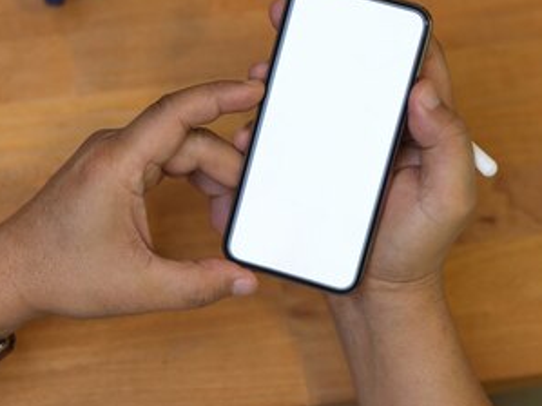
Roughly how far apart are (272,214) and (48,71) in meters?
0.20

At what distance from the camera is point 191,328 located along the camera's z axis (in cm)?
67

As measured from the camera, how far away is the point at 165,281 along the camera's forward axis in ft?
1.96

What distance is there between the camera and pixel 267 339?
67cm

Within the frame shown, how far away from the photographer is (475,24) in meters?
0.73

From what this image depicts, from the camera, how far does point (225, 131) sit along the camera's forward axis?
694 millimetres

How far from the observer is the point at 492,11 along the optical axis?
73 cm

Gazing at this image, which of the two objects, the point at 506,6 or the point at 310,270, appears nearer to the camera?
the point at 310,270

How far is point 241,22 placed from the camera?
28.2 inches

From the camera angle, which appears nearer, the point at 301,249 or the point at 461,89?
the point at 301,249

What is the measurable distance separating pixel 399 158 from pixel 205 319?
6.0 inches

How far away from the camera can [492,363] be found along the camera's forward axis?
677 millimetres

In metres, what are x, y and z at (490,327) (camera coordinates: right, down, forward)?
(0.13, 0.08, 0.68)

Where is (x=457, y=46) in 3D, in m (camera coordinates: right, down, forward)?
(0.12, -0.10, 0.72)

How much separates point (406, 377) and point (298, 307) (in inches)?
3.1

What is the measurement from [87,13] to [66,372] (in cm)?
23

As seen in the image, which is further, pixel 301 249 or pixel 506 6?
pixel 506 6

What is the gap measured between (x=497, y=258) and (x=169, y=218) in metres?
0.21

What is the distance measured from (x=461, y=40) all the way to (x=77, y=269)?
30 centimetres

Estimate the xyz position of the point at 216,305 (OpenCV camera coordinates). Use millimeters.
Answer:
(-33, 62, 674)

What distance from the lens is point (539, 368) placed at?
675 millimetres
